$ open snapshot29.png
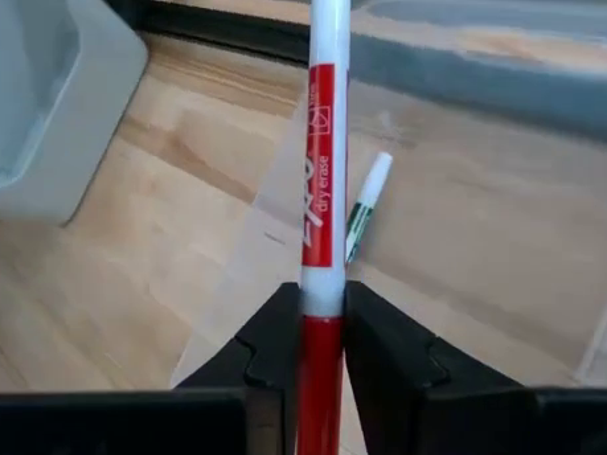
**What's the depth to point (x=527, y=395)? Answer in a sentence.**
It's 1.5 in away.

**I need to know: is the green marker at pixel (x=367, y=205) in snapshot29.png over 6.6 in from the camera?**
Yes

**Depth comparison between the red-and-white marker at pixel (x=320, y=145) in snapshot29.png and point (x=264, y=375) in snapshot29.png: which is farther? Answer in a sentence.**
The red-and-white marker at pixel (x=320, y=145) in snapshot29.png sits farther back.

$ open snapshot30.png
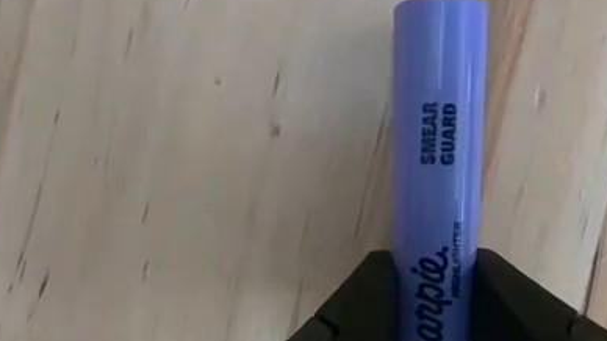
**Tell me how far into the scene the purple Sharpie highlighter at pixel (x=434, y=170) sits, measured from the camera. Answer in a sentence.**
It's about 3.4 in away.

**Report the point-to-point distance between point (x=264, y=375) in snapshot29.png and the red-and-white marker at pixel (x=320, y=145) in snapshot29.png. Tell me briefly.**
Just about 2.1 in.

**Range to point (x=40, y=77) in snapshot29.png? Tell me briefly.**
Somewhere near 15.8 in.

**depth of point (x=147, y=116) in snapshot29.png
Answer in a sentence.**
I'd say 13.4 in.

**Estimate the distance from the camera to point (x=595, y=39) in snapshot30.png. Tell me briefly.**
3.8 in.

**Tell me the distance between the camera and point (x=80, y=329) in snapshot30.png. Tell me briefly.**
About 4.5 in from the camera.

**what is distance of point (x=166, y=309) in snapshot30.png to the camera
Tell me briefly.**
4.4 in.

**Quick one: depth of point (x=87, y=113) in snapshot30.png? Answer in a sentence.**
It's 4.5 in away.

